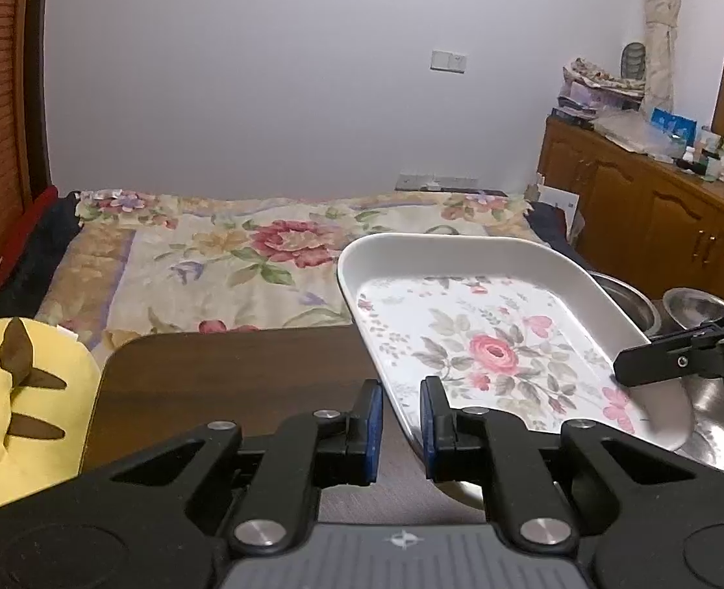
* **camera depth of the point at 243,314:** 3 feet.
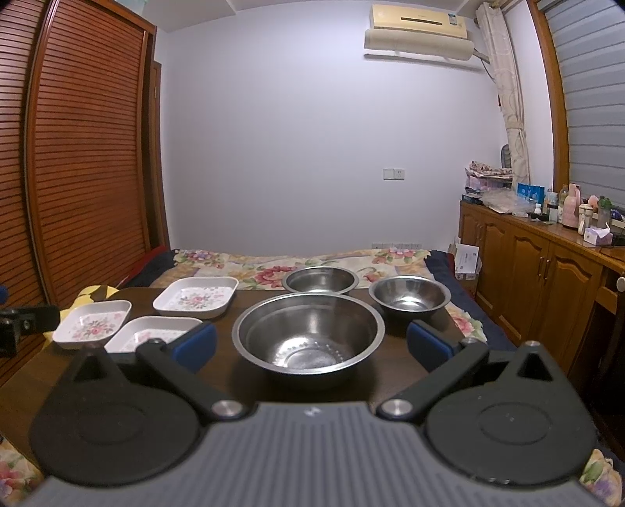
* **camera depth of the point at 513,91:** 5 feet.
